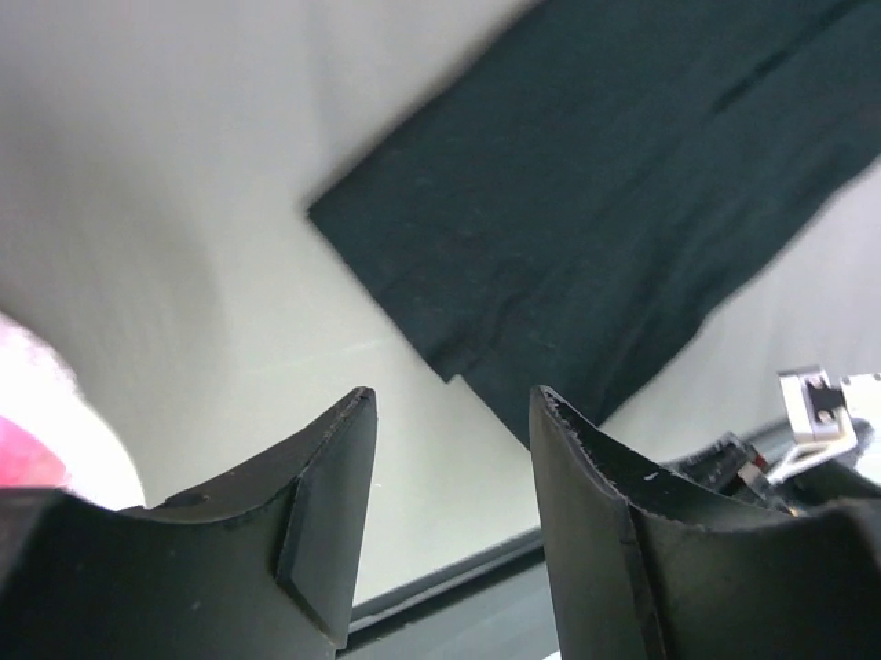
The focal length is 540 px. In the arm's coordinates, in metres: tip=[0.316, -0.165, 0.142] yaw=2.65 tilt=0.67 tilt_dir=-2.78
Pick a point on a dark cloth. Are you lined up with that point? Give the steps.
Dark cloth: at (552, 226)
Spot straight below the gripper: (330, 283)
Gap right in the picture ≈ 0.124 m
Gap up in the picture ≈ 0.016 m
Picture right, in the arm's axes = (cos(yaw), sin(yaw)) = (cos(2.65), sin(2.65)) = (-0.882, 0.472)
Picture up, in the arm's axes = (-sin(yaw), cos(yaw)) = (-0.472, -0.882)
Move = gap right * picture right + gap up * picture up = 0.124 * (-0.882, 0.472) + 0.016 * (-0.472, -0.882) = (-0.117, 0.044) m
New position = tip + move = (0.316, -0.165) + (-0.117, 0.044) = (0.199, -0.121) m
Length of the move = sqrt((-0.117)^2 + 0.044^2) = 0.125 m
Lined up (within 0.02 m)? 0.125 >= 0.02, so no
